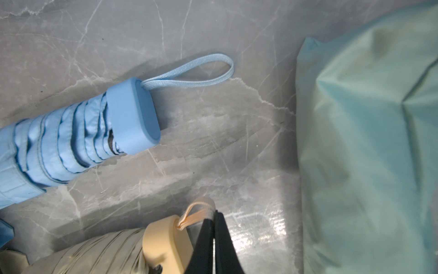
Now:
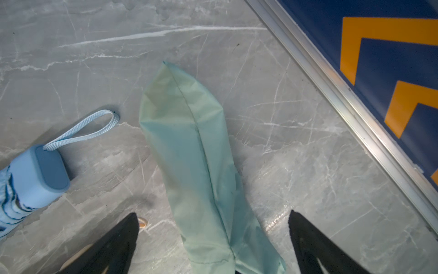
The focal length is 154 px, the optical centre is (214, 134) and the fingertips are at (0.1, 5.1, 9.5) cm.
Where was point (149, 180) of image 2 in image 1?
[253, 160]
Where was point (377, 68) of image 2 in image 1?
out of view
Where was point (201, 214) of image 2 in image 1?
[397, 246]
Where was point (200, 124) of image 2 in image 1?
[415, 109]
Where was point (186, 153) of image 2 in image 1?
[387, 147]
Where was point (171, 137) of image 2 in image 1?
[365, 116]
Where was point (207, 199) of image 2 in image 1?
[414, 224]
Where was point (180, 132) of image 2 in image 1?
[377, 111]
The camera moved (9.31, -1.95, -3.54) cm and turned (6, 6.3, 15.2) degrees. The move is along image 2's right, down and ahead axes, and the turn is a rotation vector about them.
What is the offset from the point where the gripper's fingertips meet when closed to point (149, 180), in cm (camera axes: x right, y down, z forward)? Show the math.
Same point in image 1: (253, 160)
Lens distortion: small
Without the rotation = (253, 160) rotated by (-6, -6.3, -15.2) degrees = (244, 167)
Disparity in x = 244 - 149 = 95 px
Pixels from centre = 244 - 214 = 30 px
Depth = (focal length × move right - pixels from centre × move ahead) / disparity = (154 × 9.31 - 30 × (-3.54)) / 95 = (1433.74 - (-106.2)) / 95 = 1539.94 / 95 = 16.2 cm
Right of the camera ≈ -6.9 cm
Down from the camera ≈ 4.5 cm
Offset = (right, down, depth) - fingertips = (-6.9, 4.5, 16.2) - (0.1, 5.1, 9.5) = (-7.0, -0.6, 6.7) cm
Between the fingers? no
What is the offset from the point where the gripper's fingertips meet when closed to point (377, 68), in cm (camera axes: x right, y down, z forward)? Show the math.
Same point in image 1: out of view, so can't triangulate
Depth by eye ≈ 15.1 cm
Right of the camera ≈ 16.1 cm
Down from the camera ≈ -6.1 cm
Offset = (right, down, depth) - fingertips = (16.1, -6.1, 15.1) - (0.1, 5.1, 9.5) = (16.0, -11.2, 5.6) cm
Between the fingers? no
